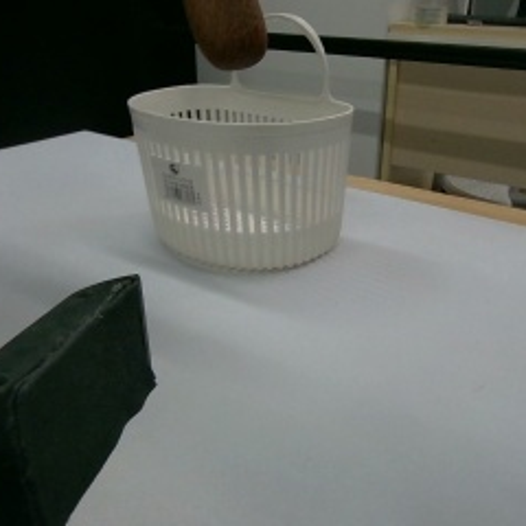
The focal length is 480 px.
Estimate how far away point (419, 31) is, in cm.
130.9
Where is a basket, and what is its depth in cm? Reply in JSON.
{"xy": [244, 147], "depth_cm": 27.6}
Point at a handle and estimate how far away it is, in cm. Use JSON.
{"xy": [312, 38], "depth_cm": 32.9}
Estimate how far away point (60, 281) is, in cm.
30.5
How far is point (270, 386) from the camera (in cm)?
22.7
